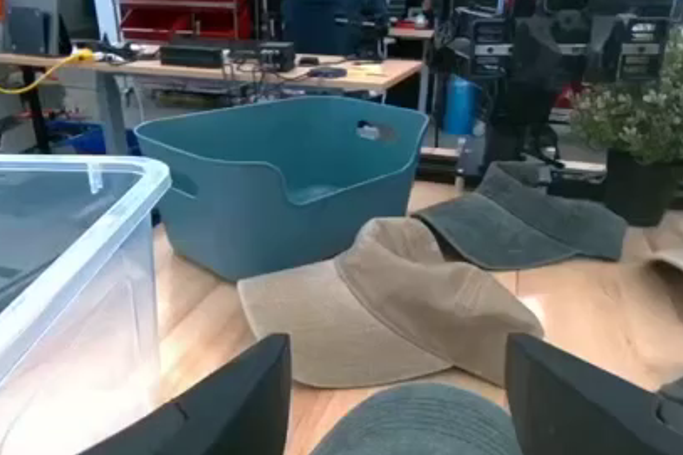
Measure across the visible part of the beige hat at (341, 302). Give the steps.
Physical size ≈ 18.8 cm
Opposite edges: (244, 304), (517, 301)
Size in the image = √((517 − 244)² + (304 − 301)²) = 273 px
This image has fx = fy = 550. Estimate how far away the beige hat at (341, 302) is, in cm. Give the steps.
Depth = focal length × physical size ÷ size in the image = 550 × 18.8 ÷ 273 = 37.9 cm
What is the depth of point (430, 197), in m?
0.702
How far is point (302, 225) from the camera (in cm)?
47.3
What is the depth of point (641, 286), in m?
0.505
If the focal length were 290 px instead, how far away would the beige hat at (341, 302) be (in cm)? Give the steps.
Depth = focal length × physical size ÷ size in the image = 290 × 18.8 ÷ 273 = 20.0 cm
